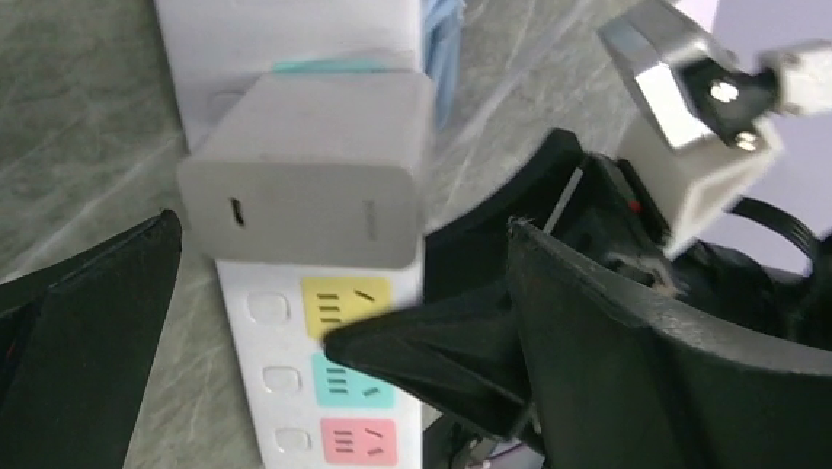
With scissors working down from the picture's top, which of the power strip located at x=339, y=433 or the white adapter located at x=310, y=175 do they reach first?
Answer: the white adapter
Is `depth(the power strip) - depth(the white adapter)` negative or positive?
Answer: positive
